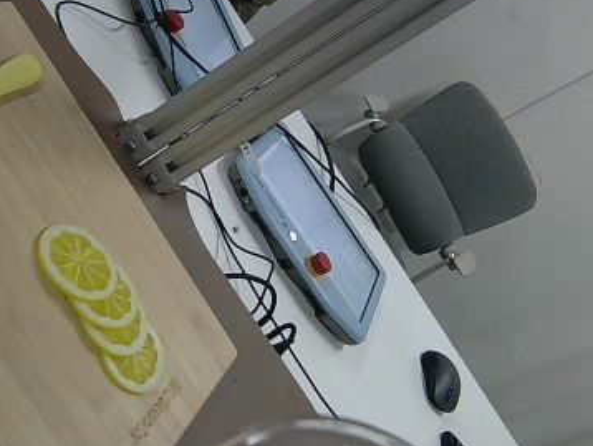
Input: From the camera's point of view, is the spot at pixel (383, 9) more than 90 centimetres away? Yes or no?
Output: No
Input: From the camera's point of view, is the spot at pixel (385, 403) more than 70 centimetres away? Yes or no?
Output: Yes
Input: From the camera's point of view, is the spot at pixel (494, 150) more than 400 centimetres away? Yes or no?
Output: No
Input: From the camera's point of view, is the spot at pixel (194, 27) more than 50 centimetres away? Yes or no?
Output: Yes
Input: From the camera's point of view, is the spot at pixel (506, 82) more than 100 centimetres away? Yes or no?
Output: Yes
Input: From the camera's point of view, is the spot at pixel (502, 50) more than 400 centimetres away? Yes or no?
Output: No
